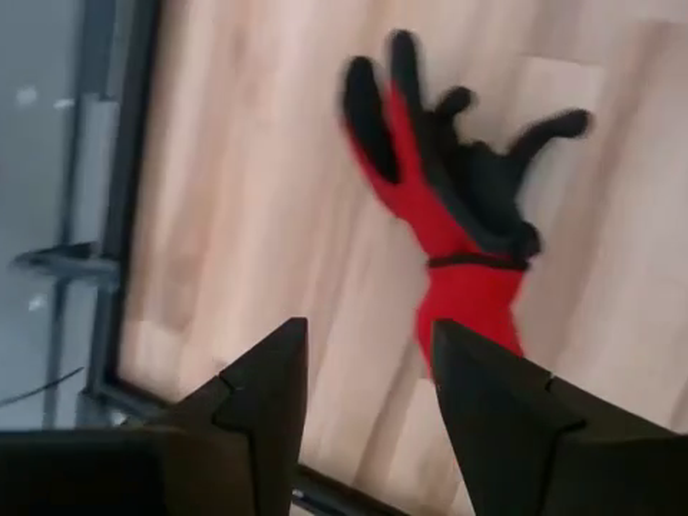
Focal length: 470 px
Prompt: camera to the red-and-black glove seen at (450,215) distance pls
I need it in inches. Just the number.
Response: 9.0

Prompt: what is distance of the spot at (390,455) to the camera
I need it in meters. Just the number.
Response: 0.322

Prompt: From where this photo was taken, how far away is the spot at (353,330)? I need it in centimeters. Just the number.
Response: 31.9

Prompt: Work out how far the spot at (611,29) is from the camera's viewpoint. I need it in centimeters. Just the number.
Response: 24.7

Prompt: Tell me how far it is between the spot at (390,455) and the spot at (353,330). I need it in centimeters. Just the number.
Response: 9.1

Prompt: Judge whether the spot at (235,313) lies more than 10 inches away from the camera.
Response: yes

